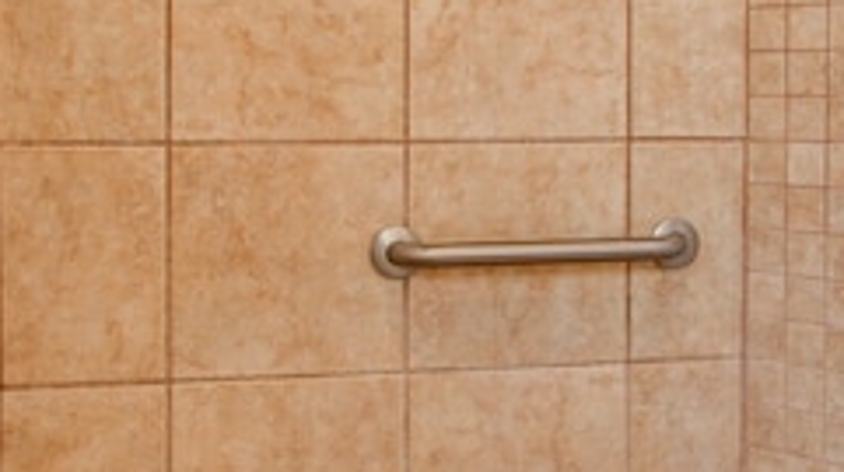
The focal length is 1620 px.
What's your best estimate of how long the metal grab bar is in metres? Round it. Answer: 0.4 meters
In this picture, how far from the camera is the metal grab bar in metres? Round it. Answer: 2.1 meters
